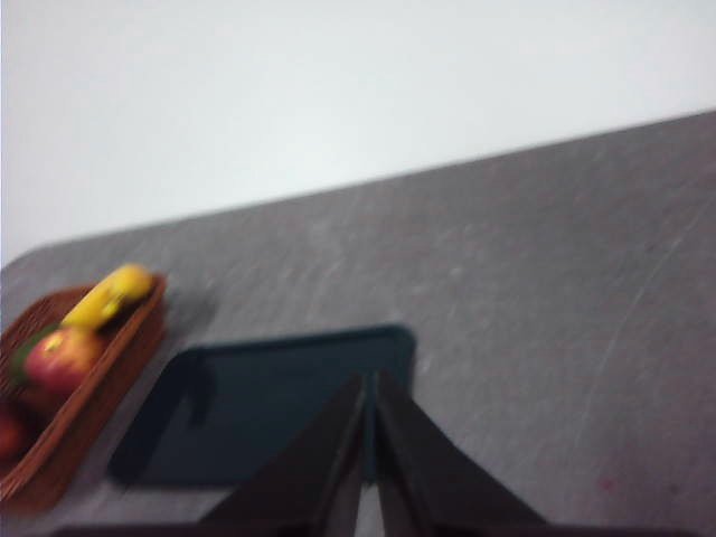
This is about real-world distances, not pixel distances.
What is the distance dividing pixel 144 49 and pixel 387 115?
0.362m

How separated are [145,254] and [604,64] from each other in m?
0.716

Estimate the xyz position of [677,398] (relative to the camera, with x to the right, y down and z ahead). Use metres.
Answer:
(0.216, 0.092, 0.353)

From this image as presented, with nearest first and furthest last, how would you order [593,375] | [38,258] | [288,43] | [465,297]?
[593,375], [465,297], [288,43], [38,258]

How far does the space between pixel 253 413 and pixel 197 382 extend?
0.091m

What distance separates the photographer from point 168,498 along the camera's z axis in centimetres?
40.6

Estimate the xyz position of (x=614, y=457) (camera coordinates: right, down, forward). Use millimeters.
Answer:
(162, 125, 332)

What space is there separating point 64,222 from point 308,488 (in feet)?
3.359

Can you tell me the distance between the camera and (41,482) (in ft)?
1.351

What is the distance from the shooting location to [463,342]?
453 millimetres

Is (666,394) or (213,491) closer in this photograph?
(666,394)

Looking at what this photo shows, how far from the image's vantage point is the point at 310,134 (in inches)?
30.11

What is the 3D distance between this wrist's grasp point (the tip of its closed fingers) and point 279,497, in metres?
0.053

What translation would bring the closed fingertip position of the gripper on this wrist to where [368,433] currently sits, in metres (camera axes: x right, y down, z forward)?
(0.000, 0.102, 0.275)

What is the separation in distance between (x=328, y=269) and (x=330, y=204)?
0.178 meters

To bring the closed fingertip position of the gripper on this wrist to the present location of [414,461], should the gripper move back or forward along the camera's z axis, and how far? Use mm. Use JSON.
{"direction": "back", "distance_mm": 43}

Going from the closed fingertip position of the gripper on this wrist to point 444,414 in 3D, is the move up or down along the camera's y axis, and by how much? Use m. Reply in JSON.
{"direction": "down", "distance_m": 0.086}

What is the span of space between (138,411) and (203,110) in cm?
46.6

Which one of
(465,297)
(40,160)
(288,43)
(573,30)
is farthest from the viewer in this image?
(40,160)

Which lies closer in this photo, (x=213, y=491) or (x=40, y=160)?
(x=213, y=491)

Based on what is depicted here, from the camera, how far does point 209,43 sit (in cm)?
71.2

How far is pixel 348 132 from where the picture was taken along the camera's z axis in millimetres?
754

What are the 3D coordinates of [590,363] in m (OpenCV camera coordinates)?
(0.175, 0.075, 0.397)

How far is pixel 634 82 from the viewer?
660 mm

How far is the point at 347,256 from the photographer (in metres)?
0.627

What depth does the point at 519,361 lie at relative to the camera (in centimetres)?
41.8

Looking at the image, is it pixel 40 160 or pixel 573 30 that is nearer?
pixel 573 30
